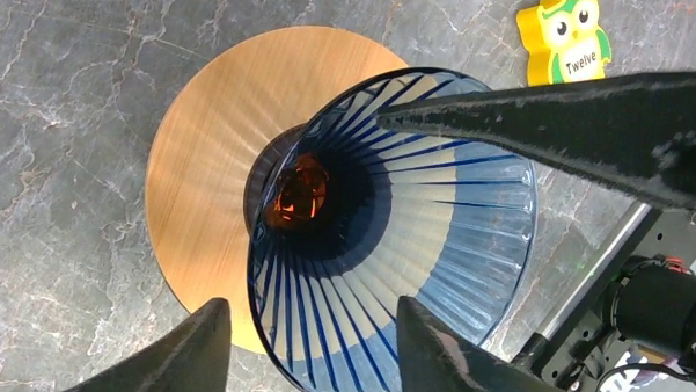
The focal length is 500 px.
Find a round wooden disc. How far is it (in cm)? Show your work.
Pixel: (257, 92)
Edges: (181, 300), (316, 27)
Apparent size = sqrt((316 - 181)^2 + (300 - 27)^2) = 305 px
Physical size: about 10.3 cm
Distance = focal length * physical size / apparent size = 500 * 10.3 / 305 = 16.9 cm
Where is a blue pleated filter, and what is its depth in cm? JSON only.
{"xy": [417, 231], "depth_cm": 18.6}
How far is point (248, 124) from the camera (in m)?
0.166
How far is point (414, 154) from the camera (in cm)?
17.4
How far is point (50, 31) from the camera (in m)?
0.218
